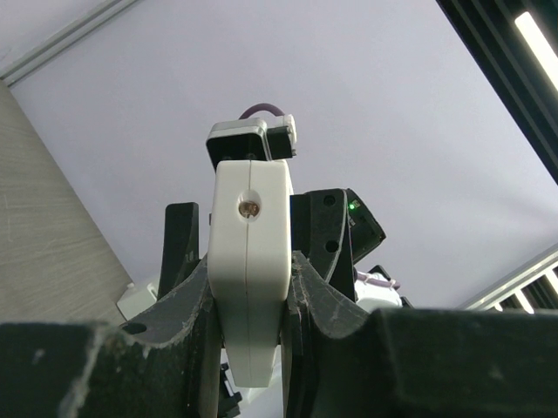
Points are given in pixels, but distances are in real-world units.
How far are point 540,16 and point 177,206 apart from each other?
257.1cm

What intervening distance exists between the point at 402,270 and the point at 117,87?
772 millimetres

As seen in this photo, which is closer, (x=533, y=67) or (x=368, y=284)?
(x=368, y=284)

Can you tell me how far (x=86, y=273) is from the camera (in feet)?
2.17

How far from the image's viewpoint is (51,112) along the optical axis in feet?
2.75

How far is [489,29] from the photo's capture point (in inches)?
93.11

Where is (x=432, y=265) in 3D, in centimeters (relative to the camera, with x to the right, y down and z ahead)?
(34.8, 12.8, 86.4)

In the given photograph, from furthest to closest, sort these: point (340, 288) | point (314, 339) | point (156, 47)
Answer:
1. point (156, 47)
2. point (340, 288)
3. point (314, 339)

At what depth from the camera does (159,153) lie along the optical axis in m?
0.85

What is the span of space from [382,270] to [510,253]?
0.46 metres

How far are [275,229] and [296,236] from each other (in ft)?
0.54

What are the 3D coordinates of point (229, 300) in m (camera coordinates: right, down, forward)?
(-0.013, 0.023, 0.095)

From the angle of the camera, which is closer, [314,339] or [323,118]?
[314,339]

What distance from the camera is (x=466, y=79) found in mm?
868

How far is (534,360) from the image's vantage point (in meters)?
0.03

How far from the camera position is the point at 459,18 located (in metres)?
2.40

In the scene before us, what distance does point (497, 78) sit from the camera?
2.35 metres

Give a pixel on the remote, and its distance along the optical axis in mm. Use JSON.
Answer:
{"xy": [248, 252], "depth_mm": 86}
